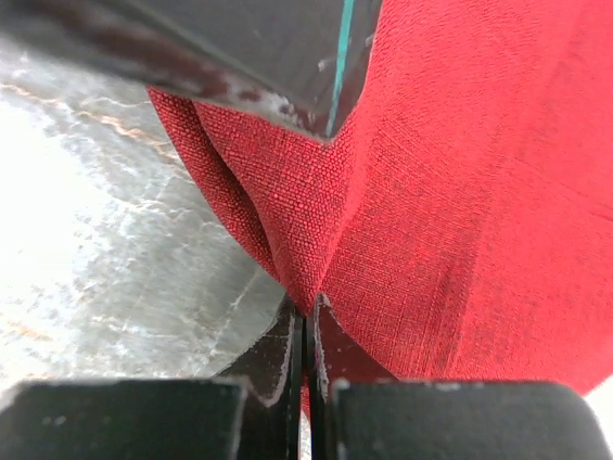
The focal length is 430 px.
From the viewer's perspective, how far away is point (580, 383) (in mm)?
194

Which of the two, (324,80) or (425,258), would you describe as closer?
(324,80)

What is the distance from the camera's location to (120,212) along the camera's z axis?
0.130 meters

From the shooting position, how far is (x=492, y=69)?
6.65 inches

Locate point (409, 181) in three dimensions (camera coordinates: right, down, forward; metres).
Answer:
(0.039, -0.018, 0.159)

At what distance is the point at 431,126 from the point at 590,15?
0.097 m

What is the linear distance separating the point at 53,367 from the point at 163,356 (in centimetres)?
3.1

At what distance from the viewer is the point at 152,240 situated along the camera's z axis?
13.4 centimetres

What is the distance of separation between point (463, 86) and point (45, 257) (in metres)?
0.157

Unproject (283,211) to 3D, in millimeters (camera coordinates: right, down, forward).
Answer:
(-6, -5, 122)

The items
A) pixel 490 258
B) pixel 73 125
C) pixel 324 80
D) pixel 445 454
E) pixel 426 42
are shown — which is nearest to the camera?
pixel 445 454

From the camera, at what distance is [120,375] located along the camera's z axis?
0.436 feet

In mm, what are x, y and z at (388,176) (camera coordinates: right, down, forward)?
(30, -20, 156)

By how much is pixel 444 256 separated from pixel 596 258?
0.086 metres

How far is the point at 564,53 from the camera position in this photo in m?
0.183

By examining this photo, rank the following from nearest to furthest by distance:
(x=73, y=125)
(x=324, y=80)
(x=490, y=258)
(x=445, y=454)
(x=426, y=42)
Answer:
(x=445, y=454)
(x=324, y=80)
(x=73, y=125)
(x=426, y=42)
(x=490, y=258)

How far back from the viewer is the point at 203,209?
140 mm

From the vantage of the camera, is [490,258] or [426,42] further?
[490,258]

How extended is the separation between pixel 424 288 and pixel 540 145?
0.084m

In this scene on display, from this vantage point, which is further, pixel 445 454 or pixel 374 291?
pixel 374 291

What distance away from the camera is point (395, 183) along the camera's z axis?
0.157 meters

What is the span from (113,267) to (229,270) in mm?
36

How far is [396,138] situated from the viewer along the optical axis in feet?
0.511
